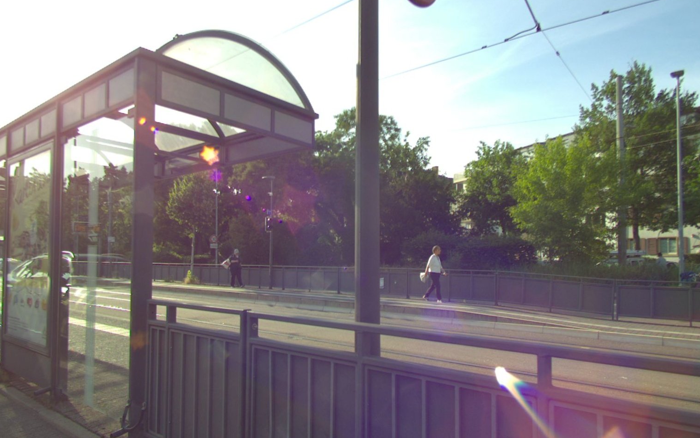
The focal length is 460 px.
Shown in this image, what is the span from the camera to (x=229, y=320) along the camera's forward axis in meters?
11.2

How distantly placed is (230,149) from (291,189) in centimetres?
2342

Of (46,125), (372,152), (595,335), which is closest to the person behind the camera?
(372,152)

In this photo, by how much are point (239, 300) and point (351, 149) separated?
47.9 ft

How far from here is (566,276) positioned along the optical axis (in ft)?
40.5

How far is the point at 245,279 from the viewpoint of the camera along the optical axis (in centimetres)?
1983

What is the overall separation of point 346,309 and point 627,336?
6.67 m

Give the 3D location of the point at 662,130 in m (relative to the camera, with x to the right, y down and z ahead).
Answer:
(22.41, -6.16, 35.70)

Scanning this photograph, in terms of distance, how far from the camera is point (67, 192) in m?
3.86

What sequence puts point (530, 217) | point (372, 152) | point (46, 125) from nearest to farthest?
point (372, 152)
point (46, 125)
point (530, 217)

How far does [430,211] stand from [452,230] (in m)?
2.22

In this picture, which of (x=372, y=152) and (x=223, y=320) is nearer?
(x=372, y=152)

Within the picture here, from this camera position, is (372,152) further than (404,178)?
No

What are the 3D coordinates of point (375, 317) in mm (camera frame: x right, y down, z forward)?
(646, 2531, 12184)

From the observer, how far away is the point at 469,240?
28402 millimetres

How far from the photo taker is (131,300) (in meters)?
16.8

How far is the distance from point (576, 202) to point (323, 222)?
14.6 metres

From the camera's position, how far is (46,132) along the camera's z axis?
3.95 m

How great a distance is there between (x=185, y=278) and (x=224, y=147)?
17896mm

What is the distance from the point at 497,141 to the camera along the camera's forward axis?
34047 mm

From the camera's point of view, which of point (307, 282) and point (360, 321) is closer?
point (360, 321)

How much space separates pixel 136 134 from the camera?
2.95m

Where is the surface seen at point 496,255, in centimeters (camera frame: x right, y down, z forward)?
(741, 183, 2426)
